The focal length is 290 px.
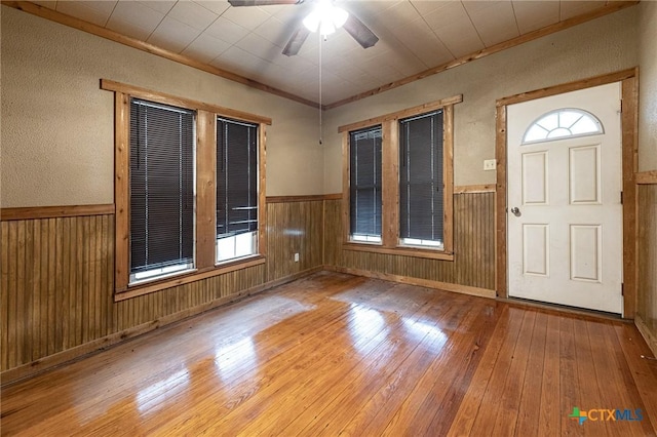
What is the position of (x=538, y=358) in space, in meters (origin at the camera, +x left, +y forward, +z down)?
(-1.50, 2.08, 1.00)

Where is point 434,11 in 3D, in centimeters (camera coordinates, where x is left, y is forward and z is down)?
(-92, 251, -179)

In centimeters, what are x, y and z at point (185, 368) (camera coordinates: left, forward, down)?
(102, 206, 107)

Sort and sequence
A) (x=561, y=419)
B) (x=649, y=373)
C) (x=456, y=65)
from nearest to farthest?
(x=561, y=419) → (x=649, y=373) → (x=456, y=65)

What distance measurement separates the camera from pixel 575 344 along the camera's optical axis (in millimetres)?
2260

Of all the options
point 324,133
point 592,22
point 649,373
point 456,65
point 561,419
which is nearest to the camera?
point 561,419

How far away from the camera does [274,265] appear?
407 cm

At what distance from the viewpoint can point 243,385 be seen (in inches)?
73.1

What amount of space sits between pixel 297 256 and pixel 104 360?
8.41 feet

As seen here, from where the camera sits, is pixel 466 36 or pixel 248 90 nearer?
pixel 466 36

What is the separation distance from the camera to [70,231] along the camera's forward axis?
2.31 m

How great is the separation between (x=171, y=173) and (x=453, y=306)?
3.27 m

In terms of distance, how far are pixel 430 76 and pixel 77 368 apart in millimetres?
4556

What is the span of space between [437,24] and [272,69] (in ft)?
6.08

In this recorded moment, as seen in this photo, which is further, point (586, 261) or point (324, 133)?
point (324, 133)

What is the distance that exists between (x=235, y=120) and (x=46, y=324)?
2626mm

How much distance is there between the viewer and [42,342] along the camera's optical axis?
7.09 feet

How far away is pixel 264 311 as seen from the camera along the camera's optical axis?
315 centimetres

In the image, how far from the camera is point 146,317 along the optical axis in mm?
2746

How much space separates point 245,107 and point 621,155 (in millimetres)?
3889

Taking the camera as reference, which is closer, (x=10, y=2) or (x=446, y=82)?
(x=10, y=2)

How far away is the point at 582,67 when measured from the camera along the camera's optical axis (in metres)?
2.74

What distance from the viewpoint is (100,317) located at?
246 cm
